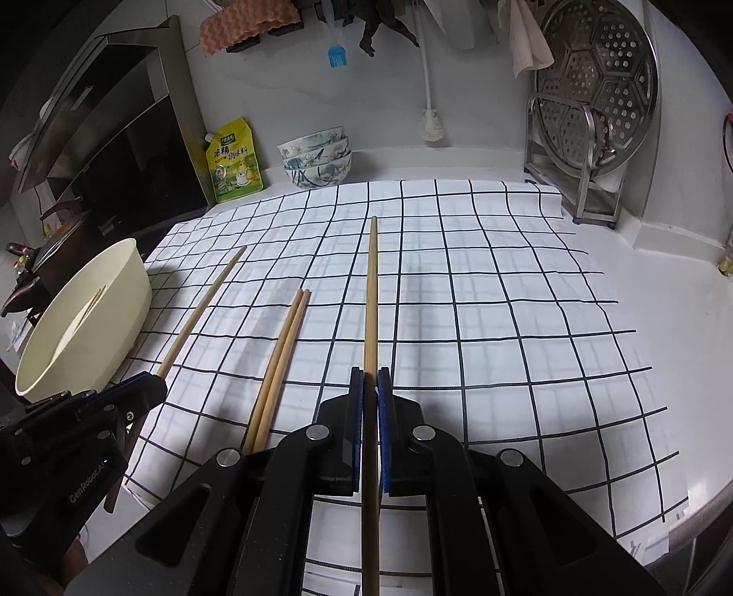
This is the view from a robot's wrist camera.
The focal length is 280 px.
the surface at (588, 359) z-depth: 0.159 m
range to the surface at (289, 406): 0.176 m
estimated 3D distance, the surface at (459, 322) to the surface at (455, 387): 0.055 m
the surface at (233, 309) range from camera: 0.256 m
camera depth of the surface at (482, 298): 0.219 m
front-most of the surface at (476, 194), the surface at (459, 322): the surface at (459, 322)
